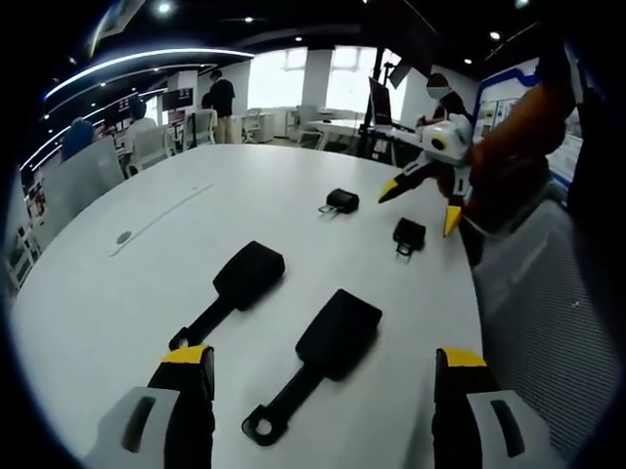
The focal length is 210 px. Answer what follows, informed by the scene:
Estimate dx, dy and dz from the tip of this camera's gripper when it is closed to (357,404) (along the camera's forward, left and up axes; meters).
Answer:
(0.017, -0.025, -0.067)

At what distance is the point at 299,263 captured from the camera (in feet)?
0.83

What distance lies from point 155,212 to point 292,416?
44.8cm

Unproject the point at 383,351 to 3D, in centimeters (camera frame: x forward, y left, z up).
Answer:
(17.1, -5.8, -9.5)

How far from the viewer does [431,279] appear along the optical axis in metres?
0.25

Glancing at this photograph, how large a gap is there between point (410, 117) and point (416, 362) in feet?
12.54

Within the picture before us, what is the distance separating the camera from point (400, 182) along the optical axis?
311 millimetres

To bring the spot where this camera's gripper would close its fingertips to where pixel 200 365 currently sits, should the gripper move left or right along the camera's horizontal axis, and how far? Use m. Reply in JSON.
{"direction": "left", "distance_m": 0.058}

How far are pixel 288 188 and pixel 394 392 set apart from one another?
0.40 m

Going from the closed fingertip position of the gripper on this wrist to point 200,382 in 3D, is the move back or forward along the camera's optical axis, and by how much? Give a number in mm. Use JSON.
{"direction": "back", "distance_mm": 53}

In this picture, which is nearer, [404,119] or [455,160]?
[455,160]

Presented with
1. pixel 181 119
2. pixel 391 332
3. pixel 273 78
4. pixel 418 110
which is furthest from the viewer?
pixel 273 78

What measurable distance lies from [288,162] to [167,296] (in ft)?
1.63

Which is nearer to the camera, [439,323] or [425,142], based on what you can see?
[439,323]

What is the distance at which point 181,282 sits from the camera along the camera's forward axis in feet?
0.69

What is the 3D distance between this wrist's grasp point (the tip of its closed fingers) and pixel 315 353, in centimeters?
4.1

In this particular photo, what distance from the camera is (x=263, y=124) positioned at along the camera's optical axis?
3219mm

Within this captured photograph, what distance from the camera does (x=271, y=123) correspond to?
11.066 feet

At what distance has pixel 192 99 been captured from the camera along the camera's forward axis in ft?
7.34

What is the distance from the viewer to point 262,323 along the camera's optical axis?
18.6 cm

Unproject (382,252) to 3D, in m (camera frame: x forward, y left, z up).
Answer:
(0.281, -0.085, -0.004)

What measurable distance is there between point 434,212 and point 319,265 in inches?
12.02

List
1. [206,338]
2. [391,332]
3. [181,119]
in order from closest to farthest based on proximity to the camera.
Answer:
[206,338]
[391,332]
[181,119]

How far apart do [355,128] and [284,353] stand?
178.1cm

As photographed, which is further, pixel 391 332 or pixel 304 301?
pixel 304 301

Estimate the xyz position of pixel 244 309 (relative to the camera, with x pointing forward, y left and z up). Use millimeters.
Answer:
(193, 79, -60)

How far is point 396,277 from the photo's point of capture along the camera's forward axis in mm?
245
